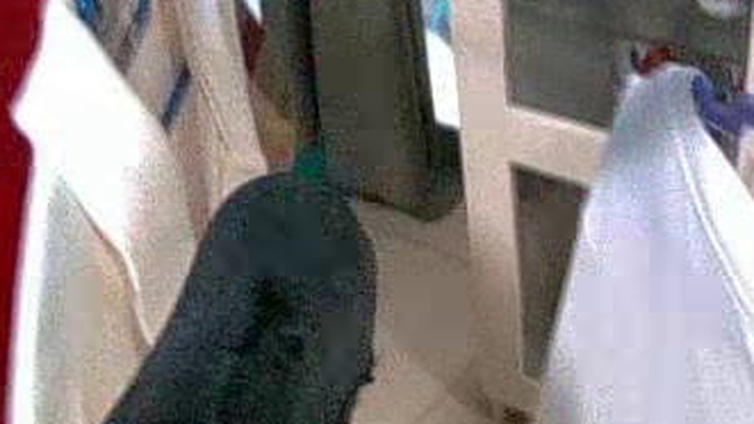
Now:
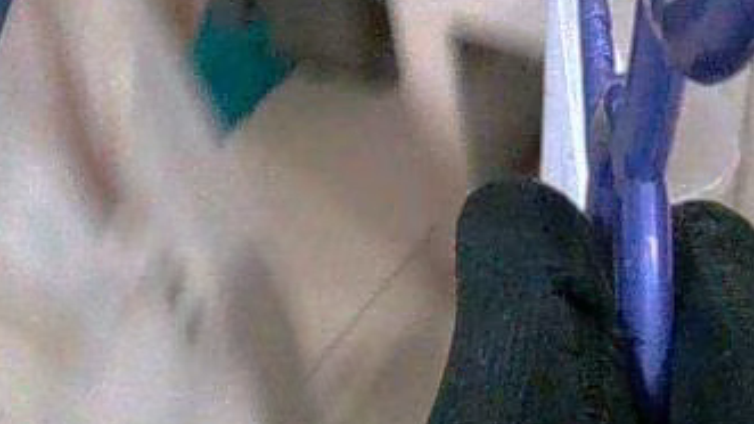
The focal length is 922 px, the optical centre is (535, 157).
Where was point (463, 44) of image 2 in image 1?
[525, 181]
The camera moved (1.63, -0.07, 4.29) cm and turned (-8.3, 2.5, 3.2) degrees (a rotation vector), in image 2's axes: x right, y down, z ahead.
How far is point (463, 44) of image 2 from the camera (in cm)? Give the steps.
Same point in image 1: (525, 181)
Lens distortion: small
With the camera's turn undone = (525, 181) rotated by (8.3, -2.5, -3.2) degrees = (482, 49)
Parallax in x = 482 - 463 = 19 px
Pixels from centre = 482 - 535 = -53 px
Depth = (focal length * move right - pixels from centre * move ahead) / parallax = (922 * 1.63 - (-53) * 4.29) / 19 = (1502.86 - (-227.37)) / 19 = 1730.23 / 19 = 91.1 cm
